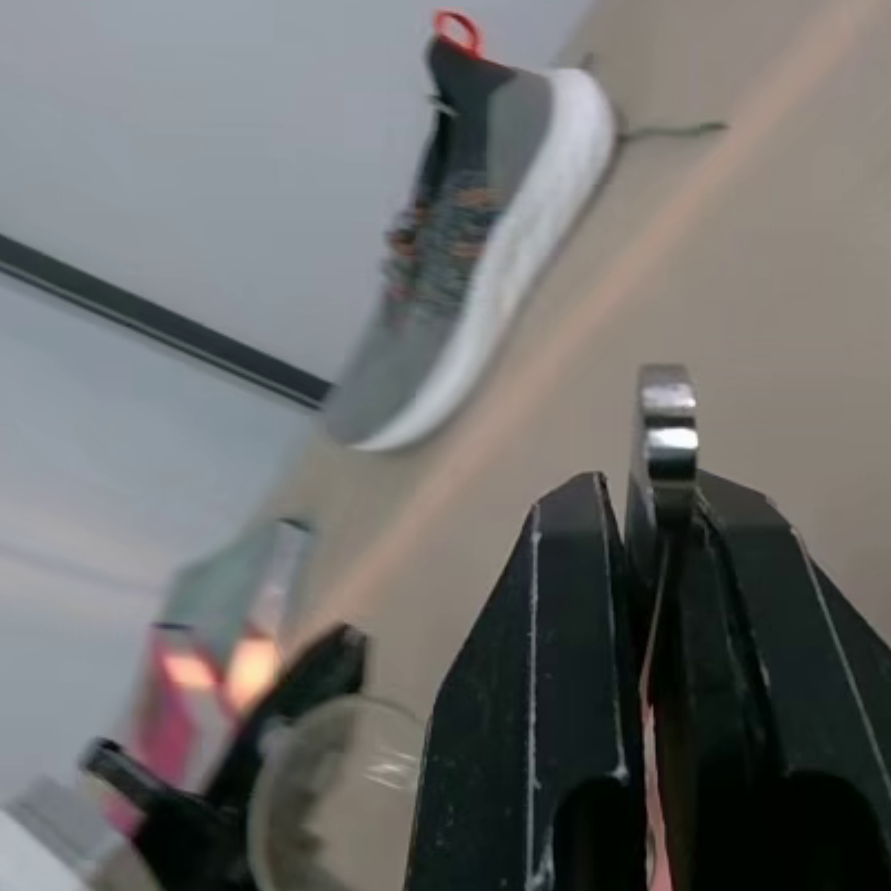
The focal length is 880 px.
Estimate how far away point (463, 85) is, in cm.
48.1
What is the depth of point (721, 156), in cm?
42.2
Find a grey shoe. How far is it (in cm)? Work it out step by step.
Pixel: (521, 143)
Edge pixels: (419, 438), (528, 72)
Size in pixels = √((528 - 419)² + (438 - 72)²) = 382 px
Physical size ≈ 22.4 cm
Depth = focal length × physical size / size in pixels = 880 × 22.4 / 382 = 51.6 cm
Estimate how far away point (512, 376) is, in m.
0.50
